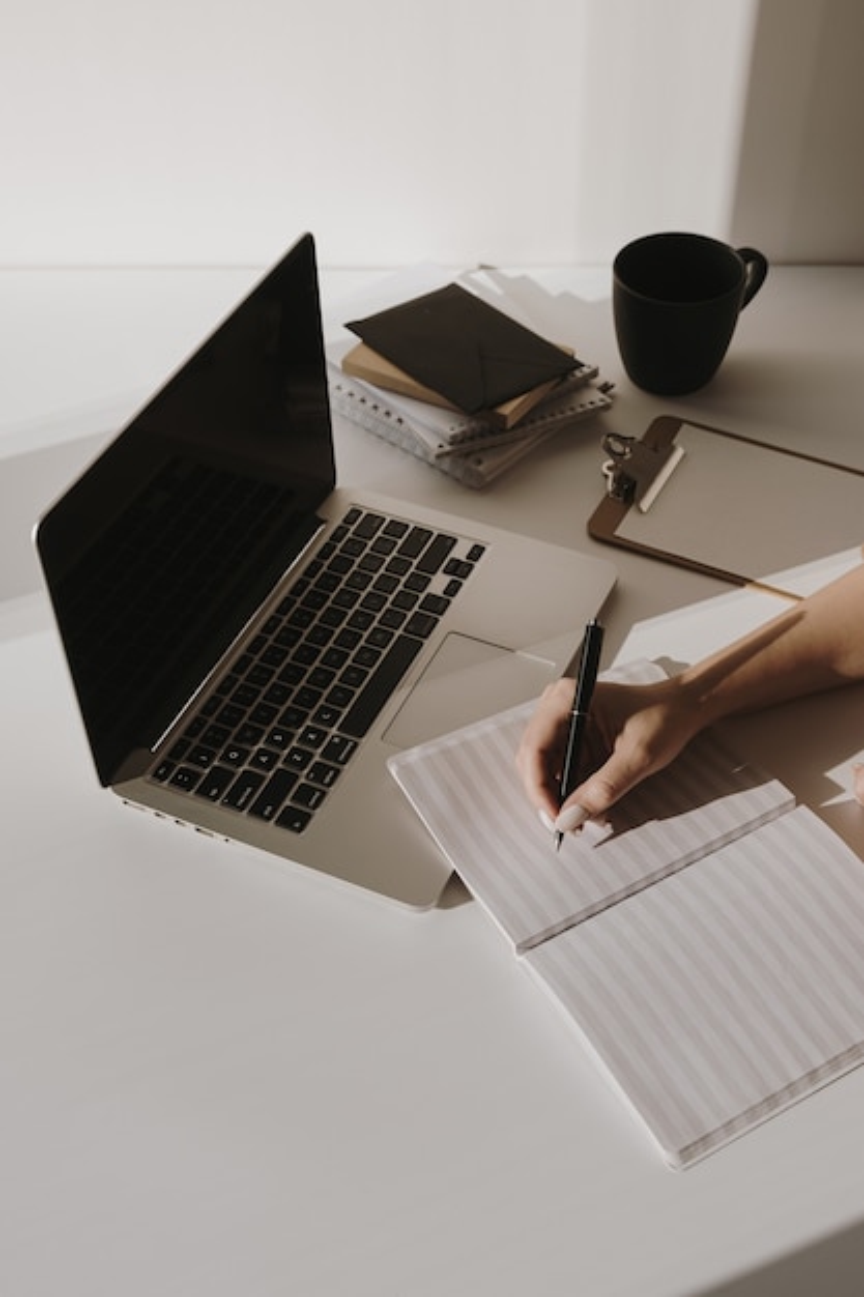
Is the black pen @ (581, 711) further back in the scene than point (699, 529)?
no
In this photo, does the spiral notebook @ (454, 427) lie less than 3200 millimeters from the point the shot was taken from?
yes
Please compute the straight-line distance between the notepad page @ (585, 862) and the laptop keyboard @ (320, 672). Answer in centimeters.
21 centimeters
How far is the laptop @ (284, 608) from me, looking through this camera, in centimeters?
131 centimeters
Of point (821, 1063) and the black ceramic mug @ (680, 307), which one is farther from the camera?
the black ceramic mug @ (680, 307)
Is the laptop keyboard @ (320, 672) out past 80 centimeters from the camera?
yes
